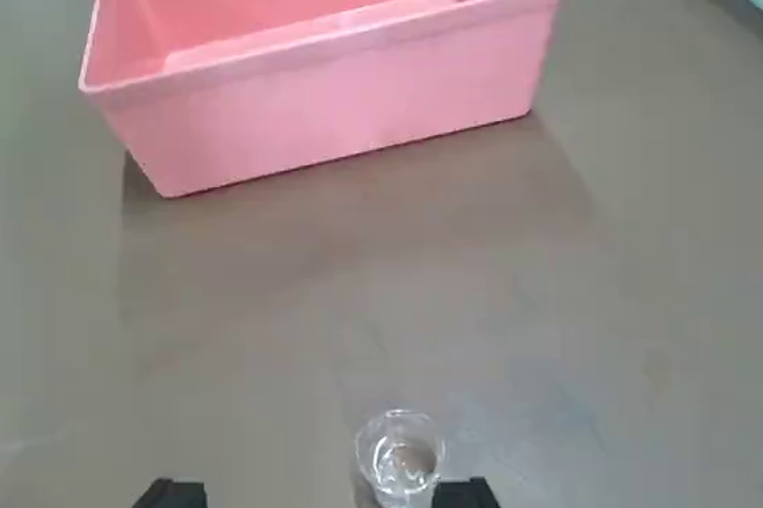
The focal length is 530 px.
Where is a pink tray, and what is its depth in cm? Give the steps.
Location: (225, 86)
Edge pixels: (84, 92), (533, 92)
Apparent size = 533 − 84 = 449 px
Physical size ≈ 31.1 cm
Depth = focal length × physical size ÷ apparent size = 530 × 31.1 ÷ 449 = 36.7 cm
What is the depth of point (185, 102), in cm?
34.7
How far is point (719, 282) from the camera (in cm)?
31.4
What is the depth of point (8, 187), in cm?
45.5
